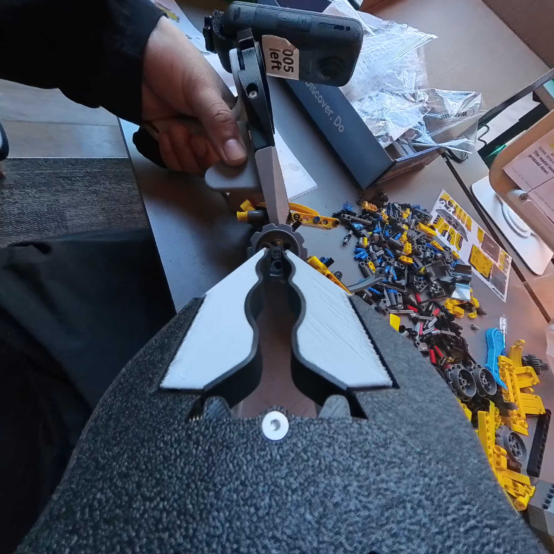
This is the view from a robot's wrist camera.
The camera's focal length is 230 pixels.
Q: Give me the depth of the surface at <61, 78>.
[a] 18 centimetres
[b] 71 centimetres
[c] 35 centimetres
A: a
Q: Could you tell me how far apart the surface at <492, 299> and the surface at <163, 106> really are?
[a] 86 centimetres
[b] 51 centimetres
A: b
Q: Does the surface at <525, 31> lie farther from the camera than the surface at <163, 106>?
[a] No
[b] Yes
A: b
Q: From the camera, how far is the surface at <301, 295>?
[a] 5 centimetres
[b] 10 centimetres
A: b
